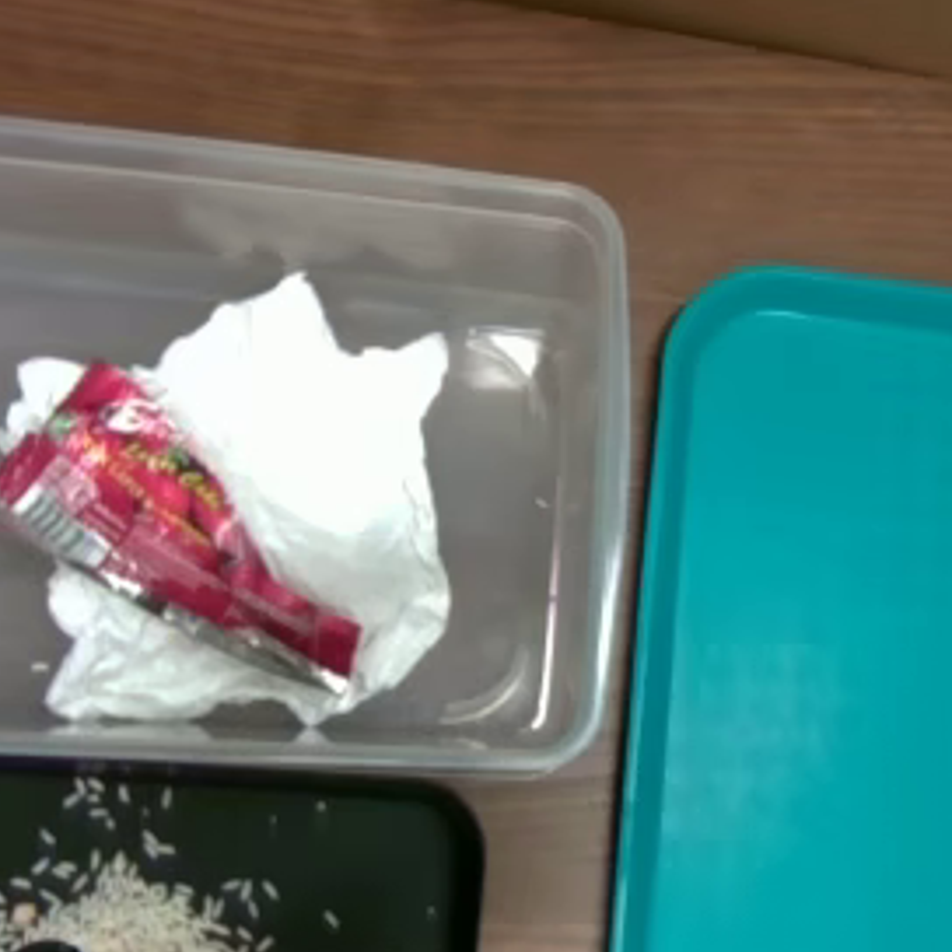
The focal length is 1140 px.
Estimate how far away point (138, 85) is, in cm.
45.2
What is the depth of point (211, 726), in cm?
40.6
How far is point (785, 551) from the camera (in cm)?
46.3
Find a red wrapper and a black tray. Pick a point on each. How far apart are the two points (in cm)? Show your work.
Red wrapper: at (110, 498), depth ~ 37.8 cm
Black tray: at (358, 845), depth ~ 42.2 cm
Offset across the image ~ 14.4 cm
Depth offset = 42.2 - 37.8 = 4.4 cm
Distance = sqrt(offset across the image**2 + depth offset**2) = sqrt(14.4**2 + 4.4**2) = 15.1 cm
